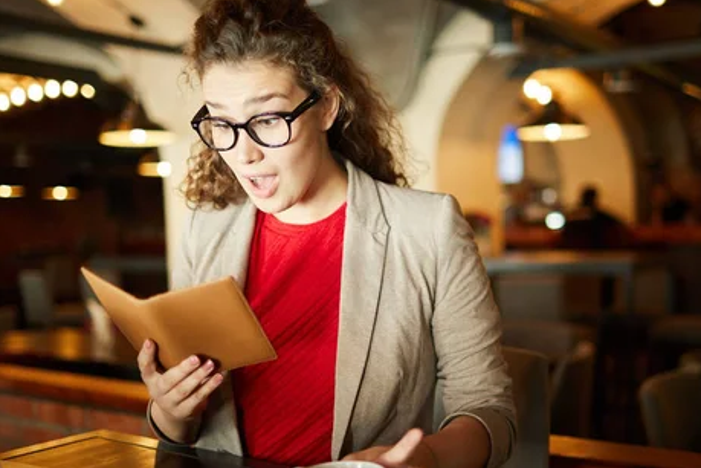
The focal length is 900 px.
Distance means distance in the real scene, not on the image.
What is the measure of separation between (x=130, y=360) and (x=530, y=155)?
40.9 ft

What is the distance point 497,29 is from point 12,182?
10056 millimetres

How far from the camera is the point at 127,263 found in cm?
1021

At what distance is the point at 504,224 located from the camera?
38.9ft

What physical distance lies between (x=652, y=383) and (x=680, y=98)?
1252 centimetres

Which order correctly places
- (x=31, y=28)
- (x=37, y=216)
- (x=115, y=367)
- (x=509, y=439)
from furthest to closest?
(x=37, y=216)
(x=31, y=28)
(x=115, y=367)
(x=509, y=439)

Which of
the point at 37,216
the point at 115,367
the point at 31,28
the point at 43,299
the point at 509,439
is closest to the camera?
the point at 509,439

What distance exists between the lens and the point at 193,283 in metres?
1.71

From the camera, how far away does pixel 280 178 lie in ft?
4.85

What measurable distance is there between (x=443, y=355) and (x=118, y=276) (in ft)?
32.7

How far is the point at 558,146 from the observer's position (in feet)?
44.9

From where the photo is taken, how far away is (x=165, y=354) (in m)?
1.38

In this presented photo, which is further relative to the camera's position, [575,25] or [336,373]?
[575,25]

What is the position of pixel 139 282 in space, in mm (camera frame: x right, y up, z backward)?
(-2911, -666, -12437)

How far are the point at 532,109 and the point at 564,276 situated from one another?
5359 millimetres

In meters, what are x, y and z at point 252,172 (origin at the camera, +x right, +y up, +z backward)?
(-0.16, 0.10, -1.47)

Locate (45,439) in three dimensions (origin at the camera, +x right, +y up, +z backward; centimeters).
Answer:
(-109, -73, -320)

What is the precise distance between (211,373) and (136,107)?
567 centimetres

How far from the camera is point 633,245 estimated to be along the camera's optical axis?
10150mm

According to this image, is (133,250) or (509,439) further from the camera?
(133,250)

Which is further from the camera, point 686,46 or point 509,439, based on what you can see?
point 686,46

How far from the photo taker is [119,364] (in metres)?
3.69

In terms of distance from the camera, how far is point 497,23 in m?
6.16
